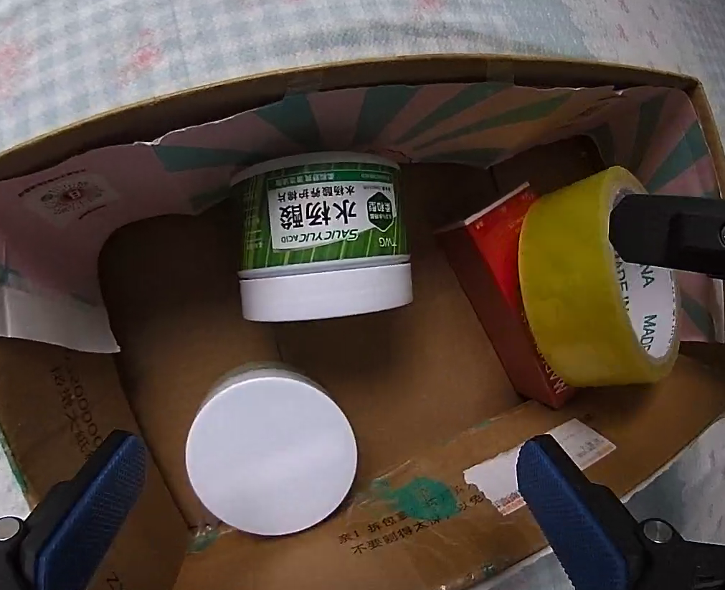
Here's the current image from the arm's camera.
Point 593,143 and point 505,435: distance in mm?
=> 187 mm
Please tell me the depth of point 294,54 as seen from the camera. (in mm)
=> 203 mm
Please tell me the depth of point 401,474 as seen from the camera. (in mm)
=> 193 mm
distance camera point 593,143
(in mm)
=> 243 mm
